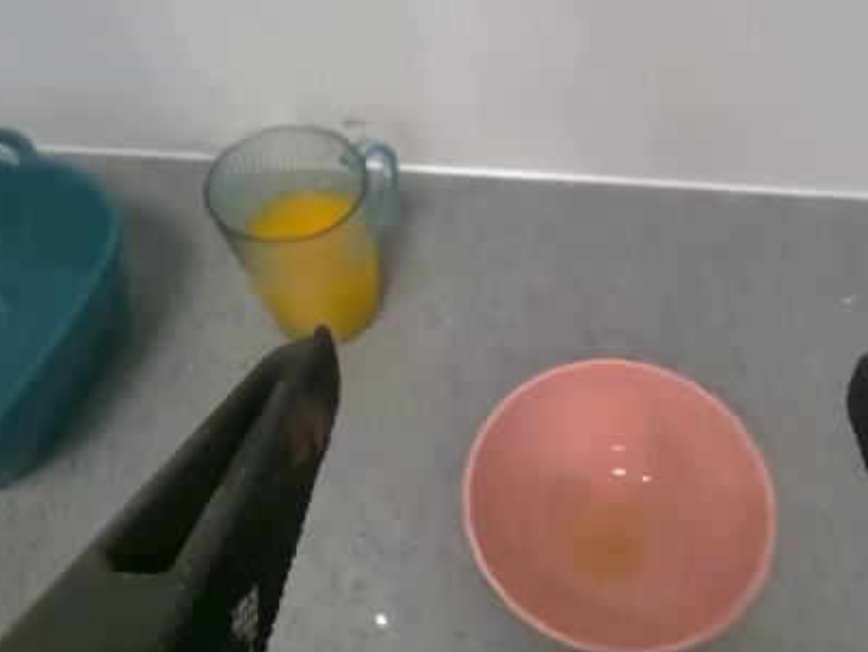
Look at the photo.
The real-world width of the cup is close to 8.5 cm.
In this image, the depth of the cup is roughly 41.0 cm.
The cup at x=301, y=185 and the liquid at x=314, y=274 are 6.5 cm apart.
